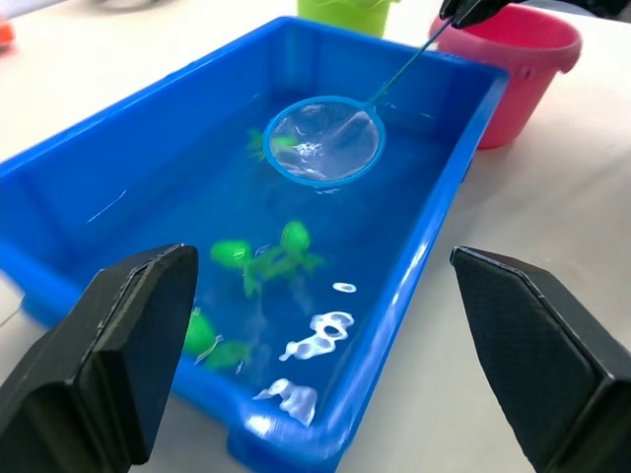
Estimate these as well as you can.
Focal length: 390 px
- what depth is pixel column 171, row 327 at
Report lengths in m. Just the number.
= 0.075
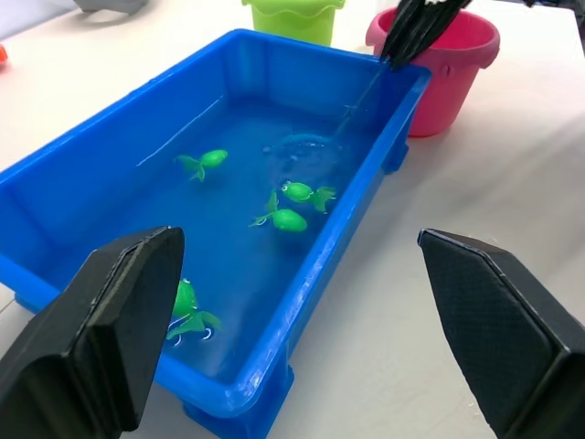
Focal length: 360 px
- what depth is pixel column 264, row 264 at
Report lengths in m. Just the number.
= 0.240
